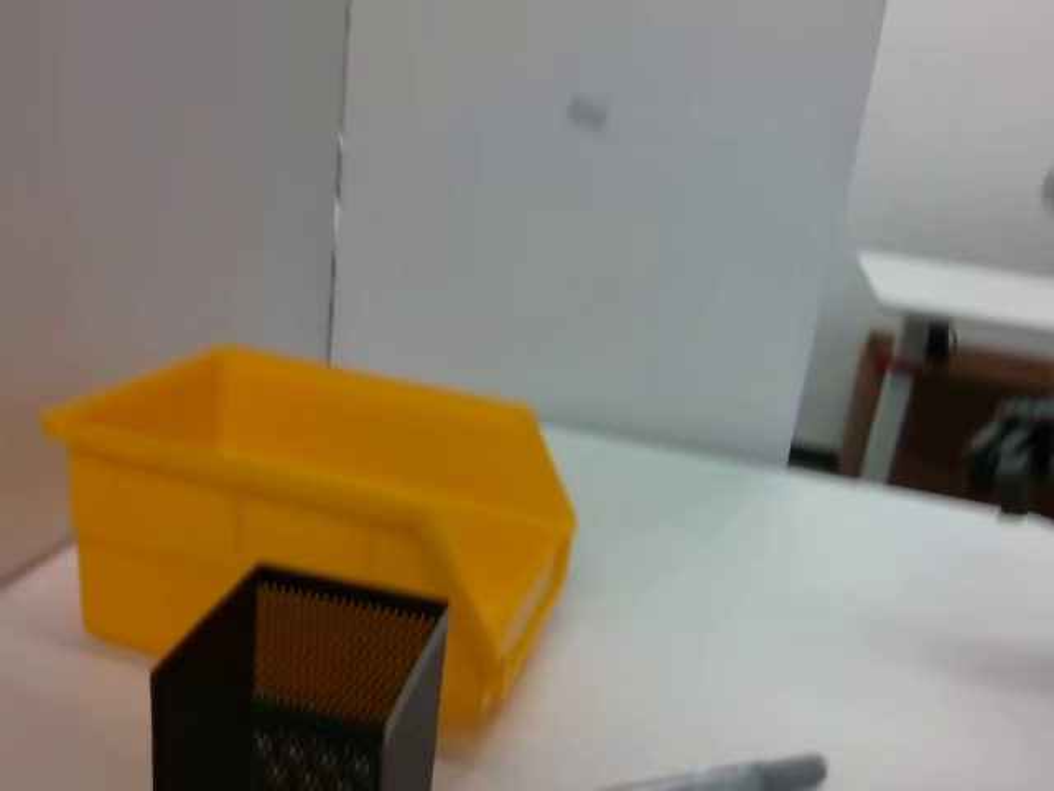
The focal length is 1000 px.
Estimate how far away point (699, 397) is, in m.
0.825
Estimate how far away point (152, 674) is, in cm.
29.2
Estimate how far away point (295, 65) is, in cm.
73.3
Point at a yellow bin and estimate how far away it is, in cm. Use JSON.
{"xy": [315, 493], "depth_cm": 40.9}
